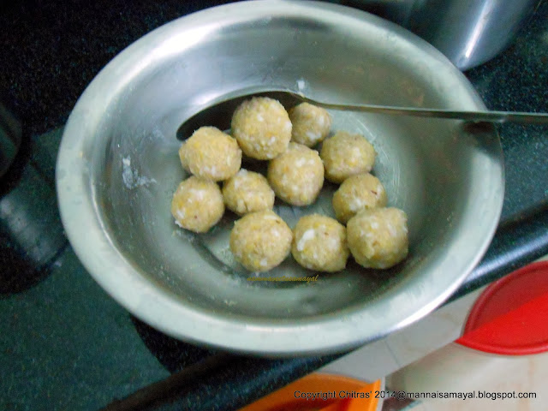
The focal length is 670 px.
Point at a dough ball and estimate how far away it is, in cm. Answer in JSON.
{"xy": [261, 128], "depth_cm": 37.1}
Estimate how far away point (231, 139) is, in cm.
37.6
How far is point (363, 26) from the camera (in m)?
0.389
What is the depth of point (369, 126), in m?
0.414
